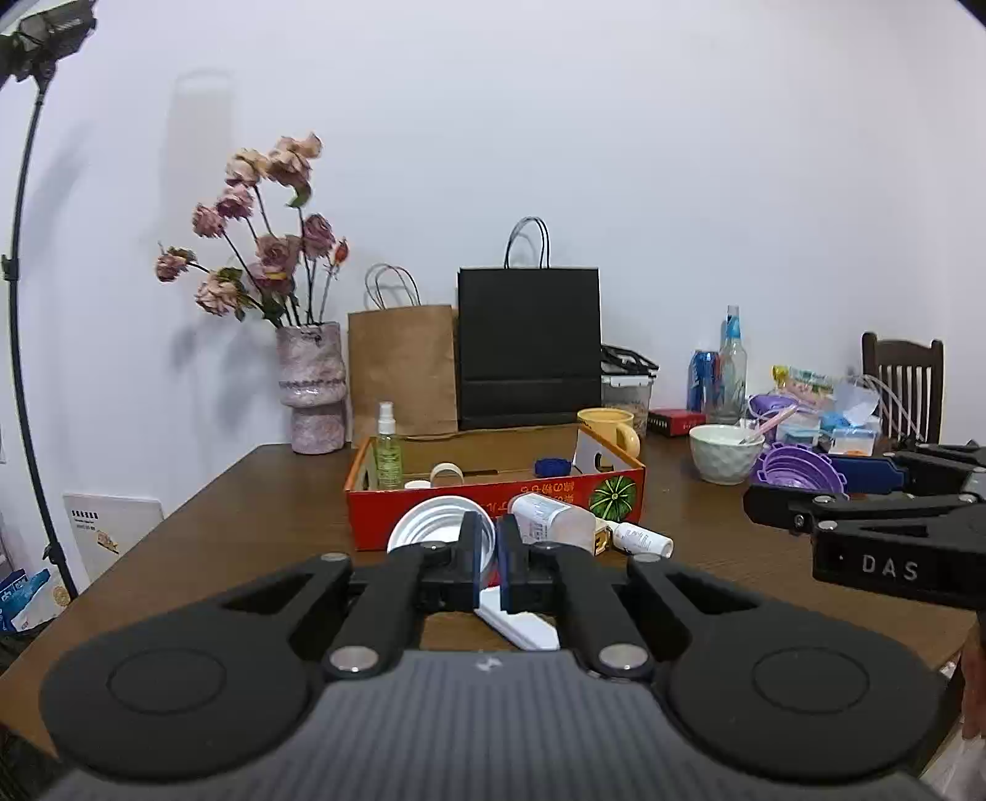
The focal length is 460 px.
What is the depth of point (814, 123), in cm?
83.9
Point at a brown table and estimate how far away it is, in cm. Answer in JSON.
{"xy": [246, 493], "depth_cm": 62.2}
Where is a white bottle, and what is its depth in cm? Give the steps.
Position in the image: (551, 521)
Endpoints: (513, 516), (596, 527)
Size in the image = √((596 - 513)² + (527 - 516)²) = 84 px
Real size ≈ 8.1 cm
Depth = focal length × real size / size in the image = 460 × 8.1 / 84 = 44.4 cm
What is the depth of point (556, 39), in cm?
78.1
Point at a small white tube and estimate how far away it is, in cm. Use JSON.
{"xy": [644, 540], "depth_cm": 42.9}
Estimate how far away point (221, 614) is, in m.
0.06
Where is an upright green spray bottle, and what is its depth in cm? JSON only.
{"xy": [387, 453], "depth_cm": 60.7}
